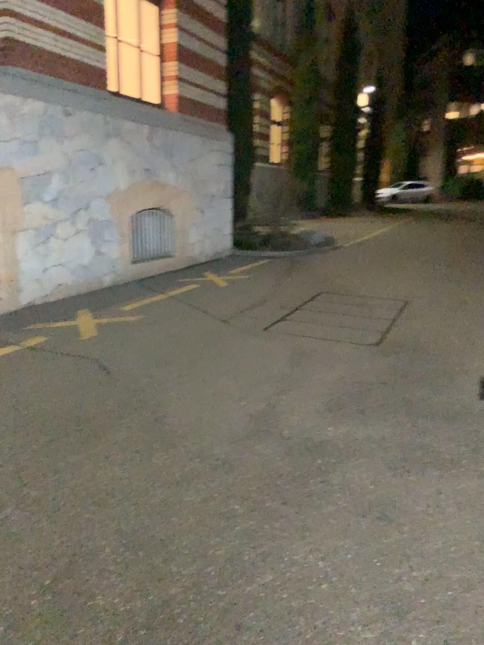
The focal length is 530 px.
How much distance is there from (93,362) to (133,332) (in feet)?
2.33

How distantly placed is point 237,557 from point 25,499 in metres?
1.09

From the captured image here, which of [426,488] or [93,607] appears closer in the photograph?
[93,607]

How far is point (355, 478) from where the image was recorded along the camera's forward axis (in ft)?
9.12

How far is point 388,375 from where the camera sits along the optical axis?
164 inches

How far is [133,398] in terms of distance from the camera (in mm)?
3688

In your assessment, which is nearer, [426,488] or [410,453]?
[426,488]

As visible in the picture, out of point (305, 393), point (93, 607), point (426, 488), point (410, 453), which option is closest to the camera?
point (93, 607)

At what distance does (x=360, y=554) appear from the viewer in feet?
7.29

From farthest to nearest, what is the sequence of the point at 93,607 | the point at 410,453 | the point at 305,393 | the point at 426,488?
the point at 305,393, the point at 410,453, the point at 426,488, the point at 93,607

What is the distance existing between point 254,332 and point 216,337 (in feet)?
1.22

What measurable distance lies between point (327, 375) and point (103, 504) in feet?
7.00

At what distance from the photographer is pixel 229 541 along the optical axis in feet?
7.49

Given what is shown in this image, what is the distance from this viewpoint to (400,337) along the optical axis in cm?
488

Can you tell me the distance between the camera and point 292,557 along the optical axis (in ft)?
7.21

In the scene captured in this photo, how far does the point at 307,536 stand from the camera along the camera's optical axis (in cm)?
232

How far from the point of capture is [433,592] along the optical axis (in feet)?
6.67

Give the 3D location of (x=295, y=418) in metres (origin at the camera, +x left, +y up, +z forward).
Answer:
(-0.35, -0.67, 3.46)

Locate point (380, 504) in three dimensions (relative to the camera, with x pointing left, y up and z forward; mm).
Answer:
(-672, -907, 2572)

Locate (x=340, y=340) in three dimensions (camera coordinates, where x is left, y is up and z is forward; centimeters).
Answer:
(-90, -22, 484)

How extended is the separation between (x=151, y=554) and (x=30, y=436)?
4.38 feet

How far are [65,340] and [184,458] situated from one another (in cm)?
231
